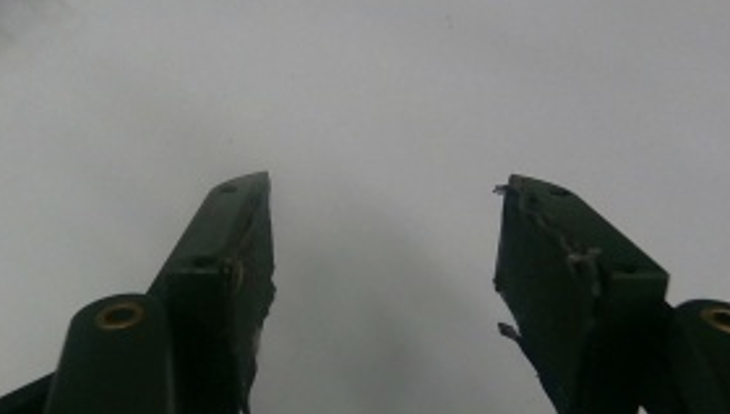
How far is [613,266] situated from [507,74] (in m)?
0.185

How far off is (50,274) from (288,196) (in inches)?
3.08

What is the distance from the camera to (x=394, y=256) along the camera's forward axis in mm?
194

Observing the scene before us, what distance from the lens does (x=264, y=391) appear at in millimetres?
165

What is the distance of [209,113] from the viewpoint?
0.203 metres

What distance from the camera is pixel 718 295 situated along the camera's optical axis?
8.56 inches

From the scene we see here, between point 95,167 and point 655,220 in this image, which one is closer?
point 95,167

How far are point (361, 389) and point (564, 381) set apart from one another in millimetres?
101

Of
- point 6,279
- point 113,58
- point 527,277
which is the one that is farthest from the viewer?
point 113,58

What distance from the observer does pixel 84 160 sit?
184mm

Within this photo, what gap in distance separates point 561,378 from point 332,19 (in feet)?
0.631

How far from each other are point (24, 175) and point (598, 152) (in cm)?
21.4

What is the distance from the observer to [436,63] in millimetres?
239

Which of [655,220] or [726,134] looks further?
[726,134]

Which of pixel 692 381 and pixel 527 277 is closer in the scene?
pixel 692 381

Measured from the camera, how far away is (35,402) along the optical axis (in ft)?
0.211

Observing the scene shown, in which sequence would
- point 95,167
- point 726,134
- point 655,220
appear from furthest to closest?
point 726,134, point 655,220, point 95,167

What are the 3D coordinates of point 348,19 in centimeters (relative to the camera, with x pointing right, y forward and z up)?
(-0.7, 23.9, 8.0)

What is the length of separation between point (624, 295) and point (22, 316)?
158 millimetres

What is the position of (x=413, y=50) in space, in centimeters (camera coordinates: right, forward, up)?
(2.0, 23.9, 6.6)

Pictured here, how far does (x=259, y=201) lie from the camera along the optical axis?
94 mm

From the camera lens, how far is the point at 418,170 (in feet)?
0.698

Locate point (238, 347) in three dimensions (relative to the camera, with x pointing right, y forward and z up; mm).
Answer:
(-17, 76, -19)
